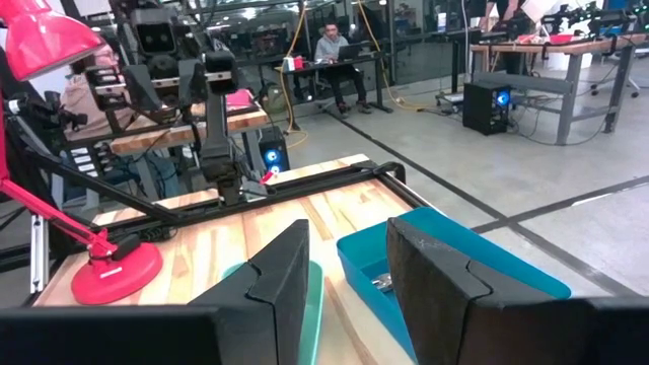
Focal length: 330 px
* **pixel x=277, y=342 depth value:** 0.06 meters
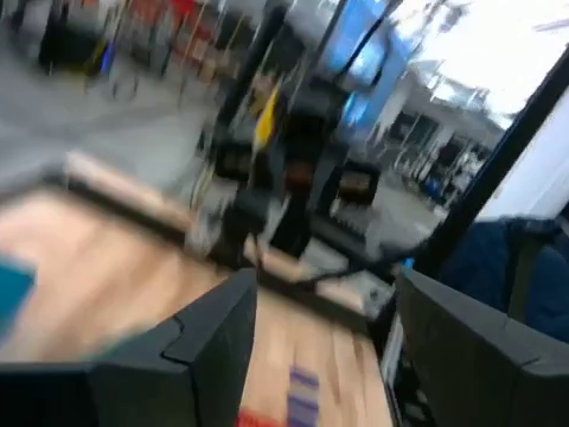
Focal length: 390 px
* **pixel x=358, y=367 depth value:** 0.69 meters
